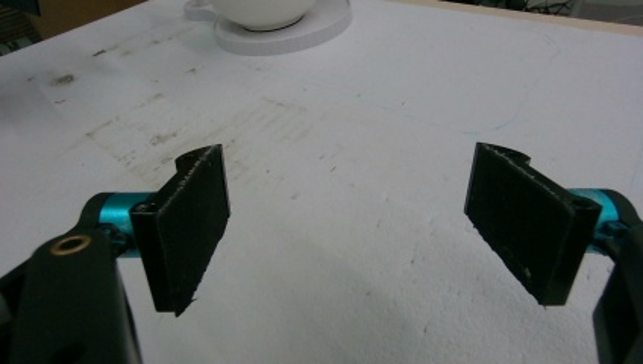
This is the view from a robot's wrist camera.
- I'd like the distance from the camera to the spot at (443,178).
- about 0.198 m
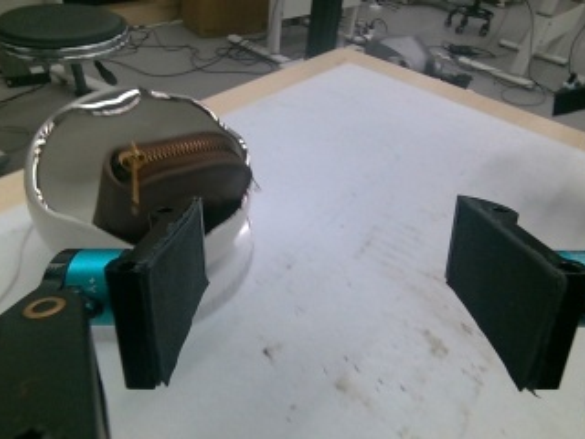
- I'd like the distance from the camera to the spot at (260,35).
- about 2.646 m
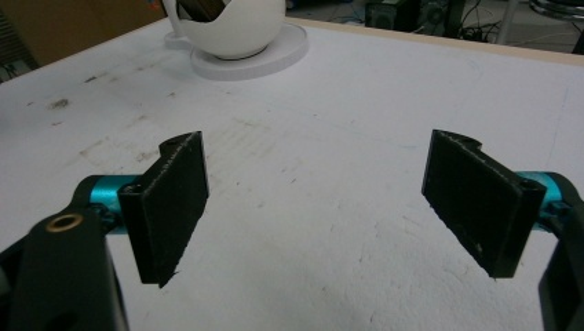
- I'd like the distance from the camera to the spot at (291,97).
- about 0.321 m
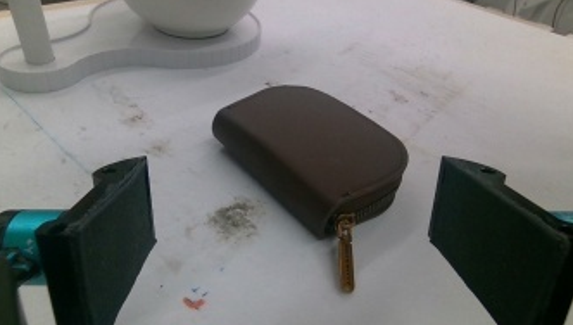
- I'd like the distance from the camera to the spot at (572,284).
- about 0.070 m
